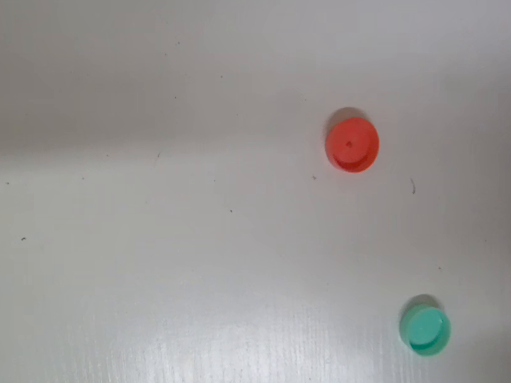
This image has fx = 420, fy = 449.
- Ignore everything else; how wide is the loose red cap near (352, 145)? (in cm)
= 2.8
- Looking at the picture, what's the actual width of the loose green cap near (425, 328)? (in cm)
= 3.2
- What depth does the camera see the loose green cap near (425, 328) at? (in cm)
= 23.7
